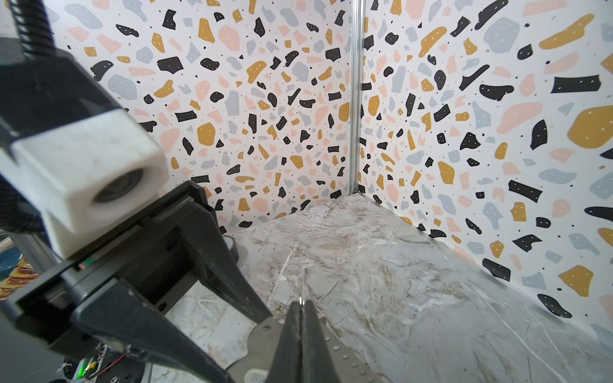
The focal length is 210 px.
Query: Depth order question: does point [175, 97] come after point [108, 137] going away from the camera? Yes or no?
Result: yes
Query: Depth order question: does point [292, 346] come after point [525, 113] going away from the camera? Yes or no?
Result: no
Query: Depth order question: does point [435, 335] come after point [92, 152] going away from the camera? Yes or no?
Result: yes
Query: Work out how far point [458, 294] is from the camera's viewpoint. Answer in cm. Round it. Use a full sentence.
Result: The estimated depth of point [458, 294] from the camera is 47 cm.
Query: Distance between point [292, 346] and point [458, 294] please
Answer in cm. Round it. Use a full sentence.
Result: As the crow flies, point [292, 346] to point [458, 294] is 56 cm.
